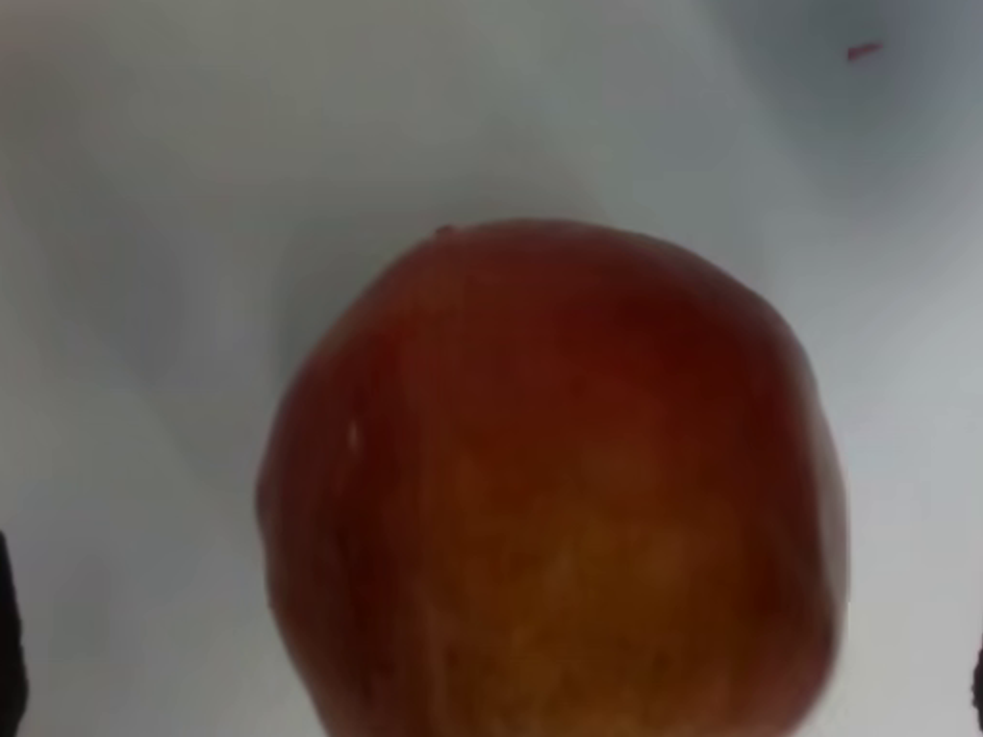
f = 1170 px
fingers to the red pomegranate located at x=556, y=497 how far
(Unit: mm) 21 millimetres
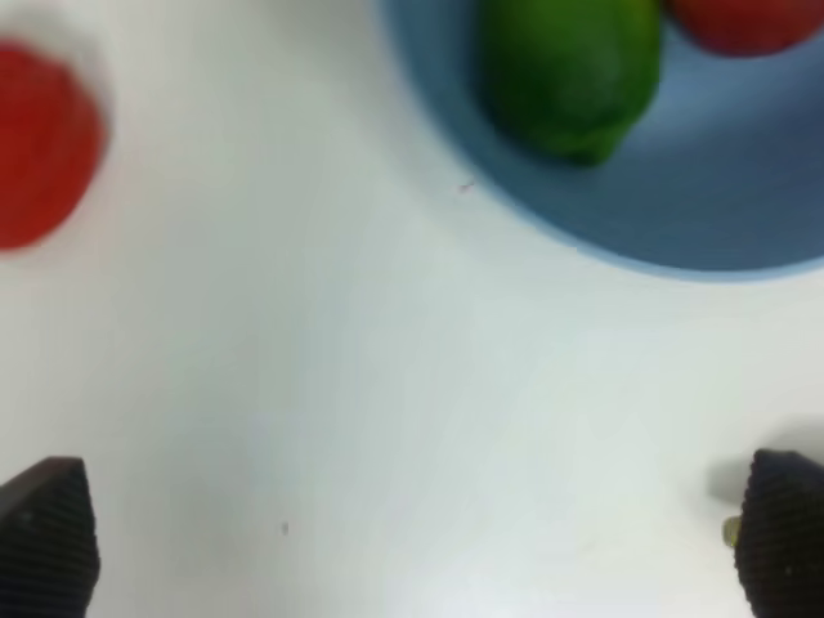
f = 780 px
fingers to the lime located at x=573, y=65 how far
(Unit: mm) 187 millimetres
